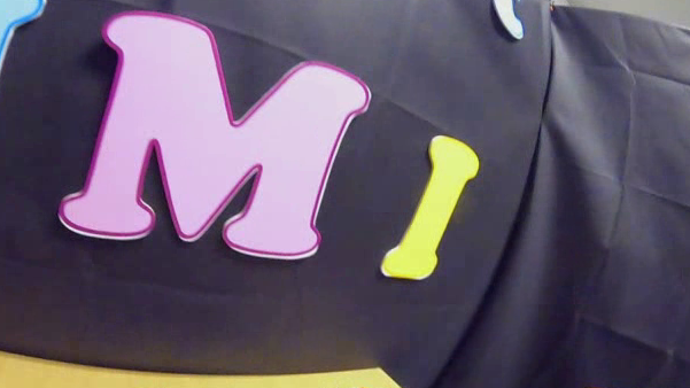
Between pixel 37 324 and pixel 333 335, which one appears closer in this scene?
pixel 37 324

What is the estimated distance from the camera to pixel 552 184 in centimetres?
77.4

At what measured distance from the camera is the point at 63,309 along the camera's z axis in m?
0.356

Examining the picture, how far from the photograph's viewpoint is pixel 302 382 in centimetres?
59.1

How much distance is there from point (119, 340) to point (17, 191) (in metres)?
0.281

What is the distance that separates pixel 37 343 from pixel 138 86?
1.424 ft

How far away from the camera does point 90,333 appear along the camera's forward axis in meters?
0.383

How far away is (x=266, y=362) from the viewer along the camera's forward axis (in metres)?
0.555

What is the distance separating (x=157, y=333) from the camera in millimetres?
442

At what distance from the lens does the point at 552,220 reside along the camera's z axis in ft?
2.514

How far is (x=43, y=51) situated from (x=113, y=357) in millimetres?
492

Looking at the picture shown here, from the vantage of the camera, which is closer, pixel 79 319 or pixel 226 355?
pixel 79 319

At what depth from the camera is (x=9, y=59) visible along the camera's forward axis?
26.1cm

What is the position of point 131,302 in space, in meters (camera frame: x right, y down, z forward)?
(-0.281, 0.164, 0.410)

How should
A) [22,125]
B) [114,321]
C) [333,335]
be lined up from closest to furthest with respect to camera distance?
1. [22,125]
2. [114,321]
3. [333,335]

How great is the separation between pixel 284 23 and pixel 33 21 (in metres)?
0.316

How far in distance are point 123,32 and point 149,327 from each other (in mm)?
451

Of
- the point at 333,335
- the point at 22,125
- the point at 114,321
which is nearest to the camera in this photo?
the point at 22,125

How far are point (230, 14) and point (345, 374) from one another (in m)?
0.727

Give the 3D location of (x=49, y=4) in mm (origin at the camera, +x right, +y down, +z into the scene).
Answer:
(-317, -272, 270)

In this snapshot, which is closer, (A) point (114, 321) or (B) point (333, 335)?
(A) point (114, 321)

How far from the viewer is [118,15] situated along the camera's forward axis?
1.051ft

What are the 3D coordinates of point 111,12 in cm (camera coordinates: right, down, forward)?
(-25.1, -25.5, 31.7)
